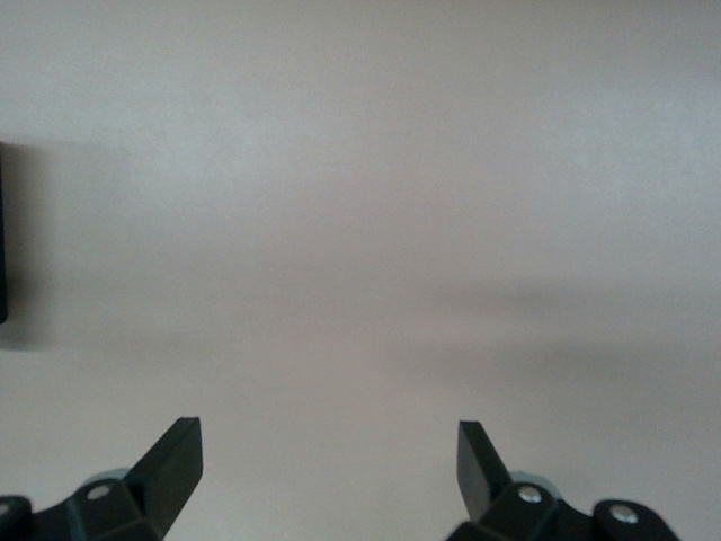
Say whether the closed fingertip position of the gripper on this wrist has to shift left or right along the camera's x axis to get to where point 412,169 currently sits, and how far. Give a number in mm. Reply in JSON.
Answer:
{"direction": "right", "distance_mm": 67}

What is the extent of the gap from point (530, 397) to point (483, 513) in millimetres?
473

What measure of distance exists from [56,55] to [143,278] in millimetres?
269

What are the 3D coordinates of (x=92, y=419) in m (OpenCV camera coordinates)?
(-0.355, 0.194, 0.566)

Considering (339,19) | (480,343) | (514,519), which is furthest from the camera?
(480,343)

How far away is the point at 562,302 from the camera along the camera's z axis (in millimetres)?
517

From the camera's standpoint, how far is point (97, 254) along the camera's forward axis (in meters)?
0.529

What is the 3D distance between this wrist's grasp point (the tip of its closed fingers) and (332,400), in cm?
40.0

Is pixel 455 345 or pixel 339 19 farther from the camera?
pixel 455 345

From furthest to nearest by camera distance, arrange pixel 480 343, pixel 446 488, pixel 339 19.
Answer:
pixel 446 488 > pixel 480 343 > pixel 339 19

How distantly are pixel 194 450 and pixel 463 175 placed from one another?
426mm

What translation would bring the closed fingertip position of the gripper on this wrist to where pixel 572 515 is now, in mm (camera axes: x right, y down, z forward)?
(61, -1, -60)

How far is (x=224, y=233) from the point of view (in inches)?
20.41

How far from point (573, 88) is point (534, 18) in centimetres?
8.6

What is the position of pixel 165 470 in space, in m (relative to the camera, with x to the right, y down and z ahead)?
(-0.056, 0.056, 0.121)

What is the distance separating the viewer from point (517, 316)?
52.2 centimetres

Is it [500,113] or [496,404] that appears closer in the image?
[500,113]

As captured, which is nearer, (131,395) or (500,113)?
(500,113)

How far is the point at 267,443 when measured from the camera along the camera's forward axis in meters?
0.563

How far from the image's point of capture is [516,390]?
0.538 m

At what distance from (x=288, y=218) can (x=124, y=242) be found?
0.204 m

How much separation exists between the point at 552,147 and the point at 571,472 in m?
0.406

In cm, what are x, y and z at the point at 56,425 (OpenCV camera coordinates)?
(-40.4, 20.2, 57.0)

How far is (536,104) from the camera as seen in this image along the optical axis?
0.481 metres

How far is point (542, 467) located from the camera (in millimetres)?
554

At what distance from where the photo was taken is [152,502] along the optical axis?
0.380ft

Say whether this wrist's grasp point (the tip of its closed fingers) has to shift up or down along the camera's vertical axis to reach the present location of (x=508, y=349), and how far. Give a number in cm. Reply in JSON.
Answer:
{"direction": "down", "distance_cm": 3.5}
